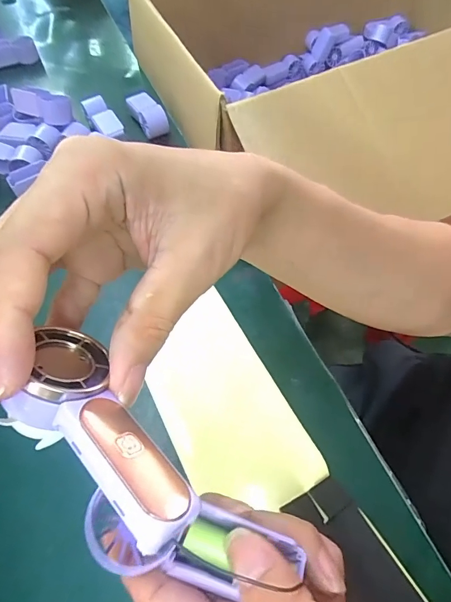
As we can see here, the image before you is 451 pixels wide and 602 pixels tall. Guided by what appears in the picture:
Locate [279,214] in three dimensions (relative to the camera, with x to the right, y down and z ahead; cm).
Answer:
(3.0, -4.7, 22.2)

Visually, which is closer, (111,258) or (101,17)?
(111,258)

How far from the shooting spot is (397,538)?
1.015ft

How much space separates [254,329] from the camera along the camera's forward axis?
418 millimetres

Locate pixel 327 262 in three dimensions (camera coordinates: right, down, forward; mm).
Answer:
(64, -24, 253)

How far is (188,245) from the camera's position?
0.160m

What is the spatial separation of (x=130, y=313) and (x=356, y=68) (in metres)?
0.442

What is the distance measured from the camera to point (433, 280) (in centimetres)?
30.5

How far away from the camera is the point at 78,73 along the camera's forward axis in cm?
74.9

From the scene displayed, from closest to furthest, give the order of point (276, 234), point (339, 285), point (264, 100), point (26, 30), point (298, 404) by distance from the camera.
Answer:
1. point (276, 234)
2. point (339, 285)
3. point (298, 404)
4. point (264, 100)
5. point (26, 30)

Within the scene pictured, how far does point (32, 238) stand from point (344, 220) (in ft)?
0.615

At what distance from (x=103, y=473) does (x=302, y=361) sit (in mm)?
293

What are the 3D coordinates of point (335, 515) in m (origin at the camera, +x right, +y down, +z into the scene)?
(0.086, 0.167, 0.315)

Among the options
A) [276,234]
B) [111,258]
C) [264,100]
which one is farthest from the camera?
[264,100]

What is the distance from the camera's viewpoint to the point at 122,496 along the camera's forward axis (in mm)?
125

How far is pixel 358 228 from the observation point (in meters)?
0.263

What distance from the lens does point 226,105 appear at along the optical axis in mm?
452

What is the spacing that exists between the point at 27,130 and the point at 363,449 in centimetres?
60.5

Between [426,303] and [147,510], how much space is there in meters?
0.268

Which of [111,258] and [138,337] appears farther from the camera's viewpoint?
[111,258]

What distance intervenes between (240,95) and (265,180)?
739 millimetres

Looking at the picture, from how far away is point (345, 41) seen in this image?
36.33 inches

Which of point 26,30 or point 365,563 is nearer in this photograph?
point 365,563
